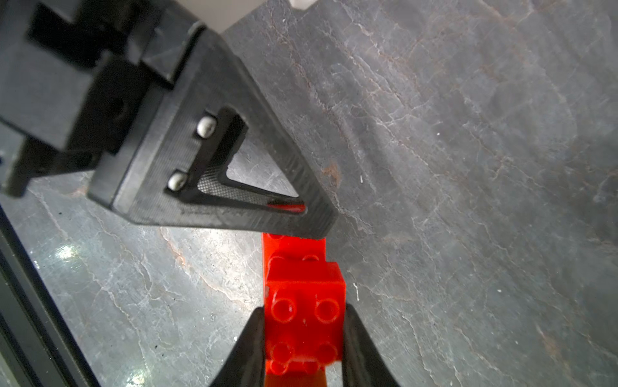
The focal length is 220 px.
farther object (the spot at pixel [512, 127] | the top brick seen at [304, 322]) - The spot at pixel [512, 127]
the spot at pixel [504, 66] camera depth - 0.176 m
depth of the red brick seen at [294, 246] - 0.104 m
